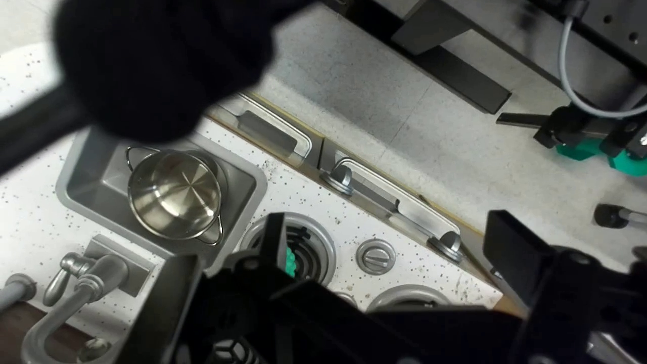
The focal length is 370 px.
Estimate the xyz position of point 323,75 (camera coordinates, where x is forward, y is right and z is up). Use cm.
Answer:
(99.9, 0.2, 28.8)

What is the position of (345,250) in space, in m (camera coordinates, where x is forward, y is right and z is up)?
(0.506, 0.031, -0.093)

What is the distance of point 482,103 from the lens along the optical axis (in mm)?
991

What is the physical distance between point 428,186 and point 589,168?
0.460 meters

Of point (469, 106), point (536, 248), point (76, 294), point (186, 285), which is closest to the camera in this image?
point (186, 285)

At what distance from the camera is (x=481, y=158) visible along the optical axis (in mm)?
1045

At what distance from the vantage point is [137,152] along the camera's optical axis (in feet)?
1.710

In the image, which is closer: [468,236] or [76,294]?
[76,294]

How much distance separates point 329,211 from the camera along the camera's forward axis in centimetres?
49.5

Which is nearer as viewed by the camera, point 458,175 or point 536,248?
point 536,248

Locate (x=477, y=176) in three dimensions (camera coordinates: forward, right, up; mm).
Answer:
(1055, 441, 16)

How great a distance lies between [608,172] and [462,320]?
4.118ft

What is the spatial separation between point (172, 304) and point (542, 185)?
46.35 inches

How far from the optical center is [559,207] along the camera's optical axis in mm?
1074

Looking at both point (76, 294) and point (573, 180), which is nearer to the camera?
point (76, 294)

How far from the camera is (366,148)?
1.041 metres

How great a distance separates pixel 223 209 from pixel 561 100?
940 millimetres

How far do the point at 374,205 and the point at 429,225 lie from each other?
0.409 ft

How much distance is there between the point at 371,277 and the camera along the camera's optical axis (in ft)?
1.679

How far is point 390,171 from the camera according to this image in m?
1.053

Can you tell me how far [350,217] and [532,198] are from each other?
80.6cm

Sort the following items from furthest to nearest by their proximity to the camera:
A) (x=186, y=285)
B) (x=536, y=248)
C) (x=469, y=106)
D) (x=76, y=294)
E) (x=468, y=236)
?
(x=469, y=106), (x=468, y=236), (x=76, y=294), (x=536, y=248), (x=186, y=285)

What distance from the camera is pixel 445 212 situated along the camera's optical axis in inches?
41.24
